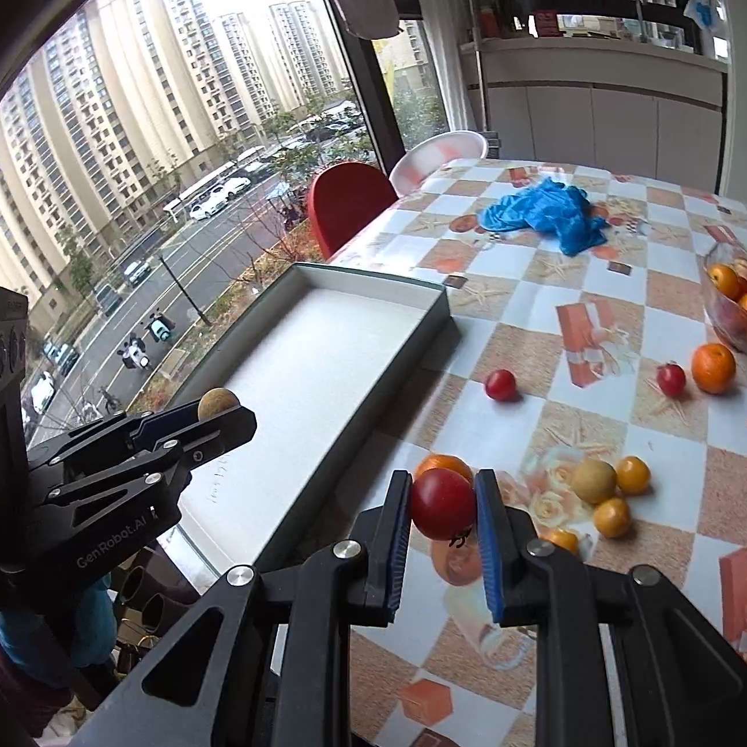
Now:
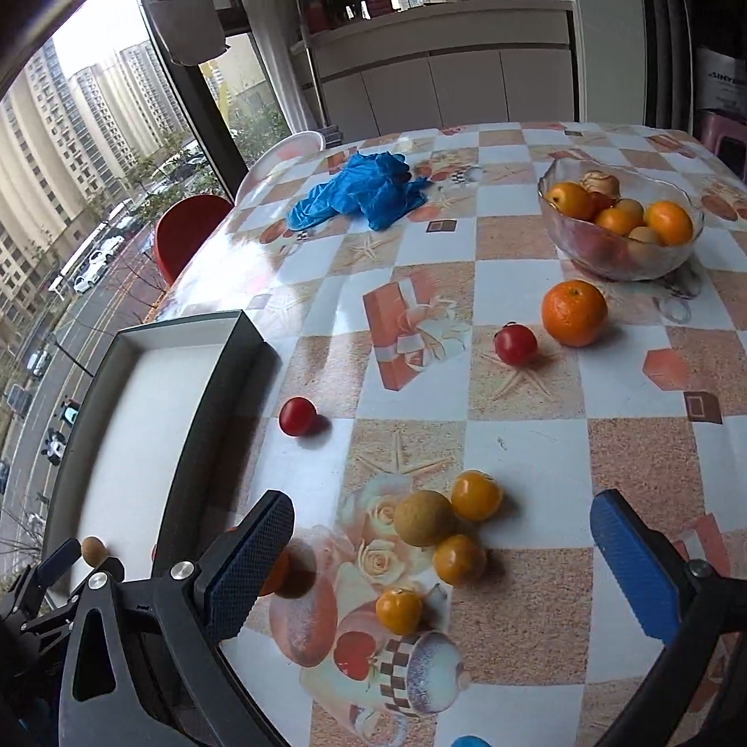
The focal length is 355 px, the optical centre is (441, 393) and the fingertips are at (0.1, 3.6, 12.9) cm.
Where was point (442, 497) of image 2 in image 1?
[612, 468]
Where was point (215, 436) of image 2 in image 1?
[401, 378]
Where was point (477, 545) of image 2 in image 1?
[627, 510]
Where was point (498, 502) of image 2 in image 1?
[646, 484]
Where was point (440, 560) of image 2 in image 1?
[601, 514]
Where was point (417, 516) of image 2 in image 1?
[597, 476]
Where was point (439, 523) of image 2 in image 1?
[609, 485]
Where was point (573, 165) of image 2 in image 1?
[729, 250]
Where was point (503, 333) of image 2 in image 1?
[665, 368]
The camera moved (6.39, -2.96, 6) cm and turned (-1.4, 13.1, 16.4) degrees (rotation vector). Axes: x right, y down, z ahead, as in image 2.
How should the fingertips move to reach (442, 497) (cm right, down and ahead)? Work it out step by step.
In image 1: (612, 468)
Lens distortion: too large to triangulate
Depth ~ 14.6 cm
Right of the camera = (x - centre x) * depth / focal length = (442 - 441) * 14.6 / 355 = 0.0 cm
Down from the camera = (y - centre y) * depth / focal length = (497 - 393) * 14.6 / 355 = 4.3 cm
Offset = (right, down, depth) - fingertips = (0.0, 4.3, 14.6) - (0.1, 3.6, 12.9) = (-0.1, 0.7, 1.7) cm
Would the fingertips close on that exact spot? maybe
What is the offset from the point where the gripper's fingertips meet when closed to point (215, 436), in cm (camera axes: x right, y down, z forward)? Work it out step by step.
In image 1: (401, 378)
Lens distortion: too large to triangulate
Depth ~ 19.6 cm
Right of the camera ~ -14.7 cm
Down from the camera ~ 2.7 cm
Offset = (right, down, depth) - fingertips = (-14.7, 2.7, 19.6) - (0.1, 3.6, 12.9) = (-14.8, -0.9, 6.7) cm
Would the fingertips close on that exact spot? no
